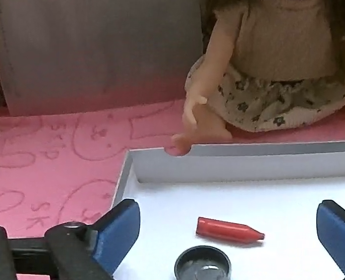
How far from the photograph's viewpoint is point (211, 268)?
21.1 centimetres

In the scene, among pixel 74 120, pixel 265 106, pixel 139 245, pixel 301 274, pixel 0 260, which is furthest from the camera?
pixel 74 120

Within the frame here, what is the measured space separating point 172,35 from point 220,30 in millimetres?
73

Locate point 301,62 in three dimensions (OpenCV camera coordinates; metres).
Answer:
(0.112, -0.068, 0.307)

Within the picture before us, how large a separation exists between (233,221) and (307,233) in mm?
52

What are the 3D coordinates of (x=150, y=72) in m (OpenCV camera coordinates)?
(-0.023, -0.070, 0.386)

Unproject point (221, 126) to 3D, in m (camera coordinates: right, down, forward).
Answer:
(0.042, -0.012, 0.317)

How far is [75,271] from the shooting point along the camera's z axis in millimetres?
79

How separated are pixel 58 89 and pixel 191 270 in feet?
0.85

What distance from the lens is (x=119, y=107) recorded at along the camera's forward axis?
15.09 inches

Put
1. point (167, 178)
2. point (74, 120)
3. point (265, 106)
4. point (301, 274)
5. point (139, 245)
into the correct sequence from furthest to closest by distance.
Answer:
point (74, 120) → point (265, 106) → point (167, 178) → point (139, 245) → point (301, 274)

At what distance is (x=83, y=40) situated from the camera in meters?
0.37

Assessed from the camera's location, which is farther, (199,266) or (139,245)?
(139,245)

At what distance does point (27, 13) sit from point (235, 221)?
29.1 cm

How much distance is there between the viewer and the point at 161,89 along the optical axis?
1.269 ft

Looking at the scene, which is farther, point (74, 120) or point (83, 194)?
point (74, 120)

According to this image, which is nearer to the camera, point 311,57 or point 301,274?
point 301,274

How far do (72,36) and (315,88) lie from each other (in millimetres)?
249

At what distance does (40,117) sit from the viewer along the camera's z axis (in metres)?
0.38

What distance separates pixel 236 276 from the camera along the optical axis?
21.9 centimetres

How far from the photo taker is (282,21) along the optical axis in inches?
11.38

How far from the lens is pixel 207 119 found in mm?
305

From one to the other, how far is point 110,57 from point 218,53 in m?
0.12
